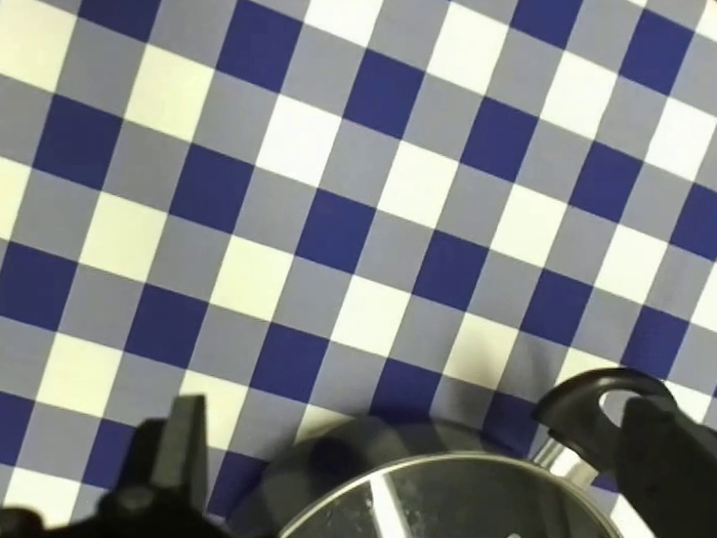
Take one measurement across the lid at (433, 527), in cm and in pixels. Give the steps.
Real size ≈ 18.2 cm
Edge pixels: (286, 527), (615, 529)
Apparent size = sqrt((615 - 286)^2 + (529 - 527)^2) = 329 px
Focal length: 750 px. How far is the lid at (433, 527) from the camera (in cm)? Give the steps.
Depth = focal length * real size / apparent size = 750 * 18.2 / 329 = 41.5 cm
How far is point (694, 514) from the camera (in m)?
0.13
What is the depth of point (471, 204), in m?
0.47
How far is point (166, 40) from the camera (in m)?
0.43
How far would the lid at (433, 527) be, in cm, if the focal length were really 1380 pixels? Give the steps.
Depth = focal length * real size / apparent size = 1380 * 18.2 / 329 = 76.3 cm
